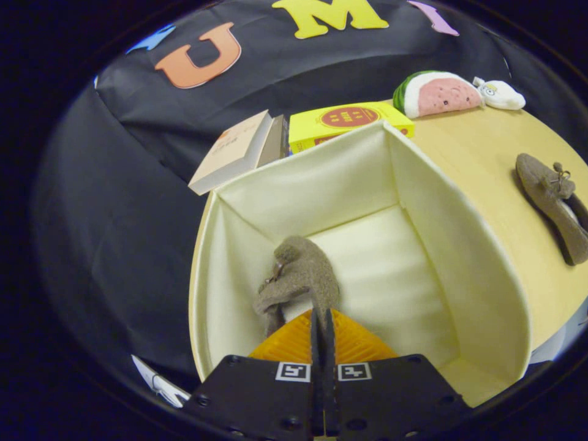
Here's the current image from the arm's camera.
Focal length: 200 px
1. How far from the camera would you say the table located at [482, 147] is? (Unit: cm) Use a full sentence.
As far as I can tell, the table located at [482, 147] is 23.5 centimeters from the camera.
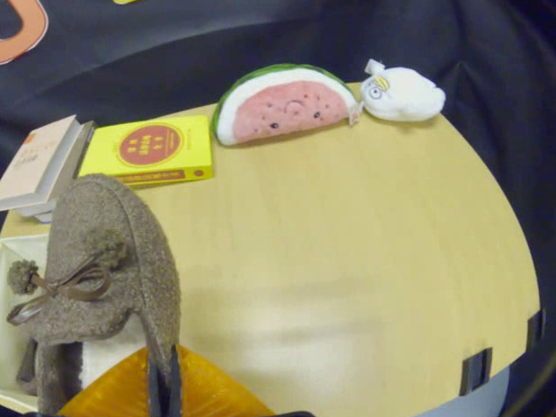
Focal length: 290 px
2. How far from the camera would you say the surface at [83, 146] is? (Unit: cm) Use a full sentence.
As far as I can tell, the surface at [83, 146] is 54.2 centimeters from the camera.
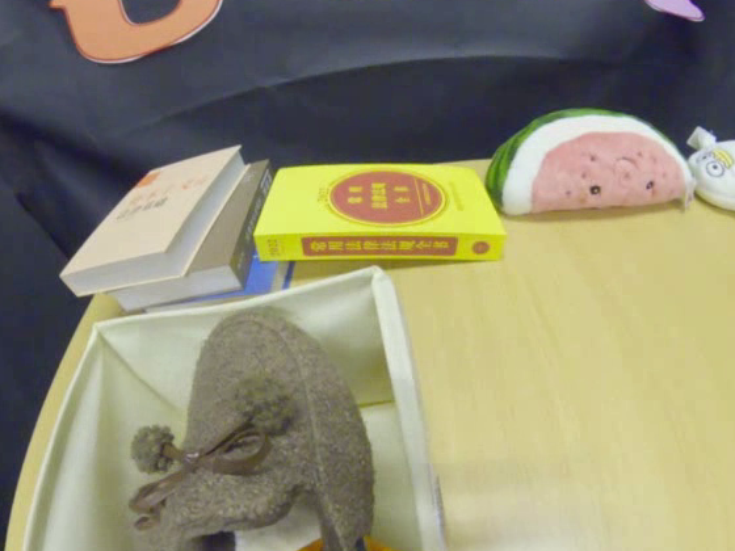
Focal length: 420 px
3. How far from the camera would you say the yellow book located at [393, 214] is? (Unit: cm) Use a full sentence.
As far as I can tell, the yellow book located at [393, 214] is 45.8 centimeters from the camera.
